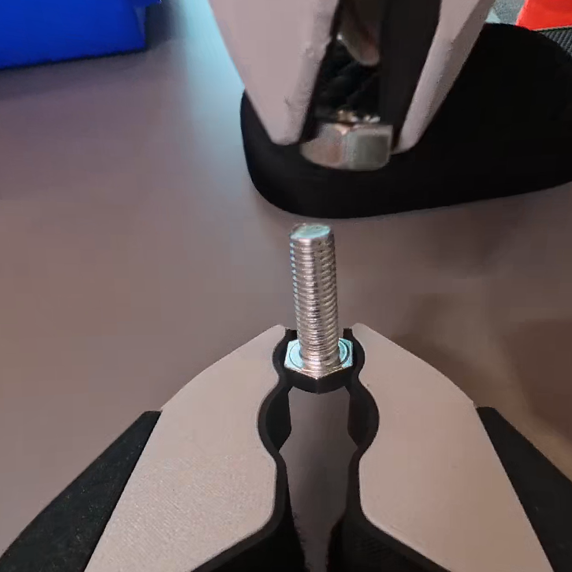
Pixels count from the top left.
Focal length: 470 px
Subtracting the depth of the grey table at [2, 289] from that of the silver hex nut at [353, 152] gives -0.13 m.
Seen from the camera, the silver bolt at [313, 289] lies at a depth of 0.10 m.
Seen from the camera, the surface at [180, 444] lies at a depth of 0.09 m.
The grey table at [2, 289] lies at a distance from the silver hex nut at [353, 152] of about 0.19 m.
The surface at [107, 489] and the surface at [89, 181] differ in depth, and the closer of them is the surface at [107, 489].
